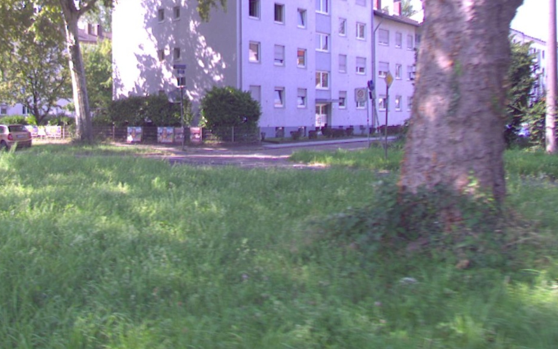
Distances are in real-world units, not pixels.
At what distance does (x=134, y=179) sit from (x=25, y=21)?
2764 centimetres

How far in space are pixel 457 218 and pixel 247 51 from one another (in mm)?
33673

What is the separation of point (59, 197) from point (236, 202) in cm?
289

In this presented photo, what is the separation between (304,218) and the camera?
284 inches

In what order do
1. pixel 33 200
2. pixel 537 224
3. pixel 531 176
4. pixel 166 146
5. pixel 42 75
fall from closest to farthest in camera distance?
1. pixel 537 224
2. pixel 33 200
3. pixel 531 176
4. pixel 166 146
5. pixel 42 75

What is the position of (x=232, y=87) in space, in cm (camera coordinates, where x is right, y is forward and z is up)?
(-287, 3687, 521)

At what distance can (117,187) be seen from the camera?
10416 millimetres

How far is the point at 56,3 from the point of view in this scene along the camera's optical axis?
120ft

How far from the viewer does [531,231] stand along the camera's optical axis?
16.1ft

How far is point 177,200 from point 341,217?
2.53 metres

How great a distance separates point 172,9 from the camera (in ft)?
129

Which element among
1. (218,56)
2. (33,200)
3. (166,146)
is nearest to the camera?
(33,200)

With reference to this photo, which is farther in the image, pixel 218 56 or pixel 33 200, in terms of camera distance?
pixel 218 56

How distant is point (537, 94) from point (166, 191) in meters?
19.3

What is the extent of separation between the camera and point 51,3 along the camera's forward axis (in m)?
36.4

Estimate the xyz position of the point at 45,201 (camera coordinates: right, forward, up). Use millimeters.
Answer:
(-3250, 8056, -391)

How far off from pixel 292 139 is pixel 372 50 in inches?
699

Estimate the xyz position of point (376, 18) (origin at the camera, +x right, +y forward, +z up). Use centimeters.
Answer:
(819, 5188, 1288)

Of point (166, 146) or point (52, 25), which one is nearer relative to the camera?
point (52, 25)

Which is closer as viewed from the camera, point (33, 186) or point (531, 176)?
point (33, 186)

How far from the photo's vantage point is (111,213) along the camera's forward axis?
7487 millimetres

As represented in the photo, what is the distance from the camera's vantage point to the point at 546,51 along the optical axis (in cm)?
2364

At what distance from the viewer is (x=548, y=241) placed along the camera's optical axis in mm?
4968
